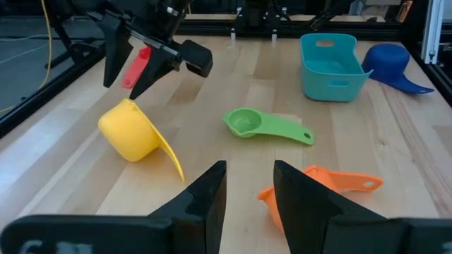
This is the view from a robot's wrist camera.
Query: in the frame, does the light blue cup seen at (335, 77) sit left or right of the yellow cup seen at (128, 129)?
Result: right
Query: To get to the light blue cup seen at (335, 77), what vertical direction in the photo does the yellow cup seen at (128, 129) need to move in?
Result: up
Query: Would moving the gripper ahead by 0.57 m carry its fingertips past the light blue cup seen at (335, 77)? Yes or no?
Result: Yes
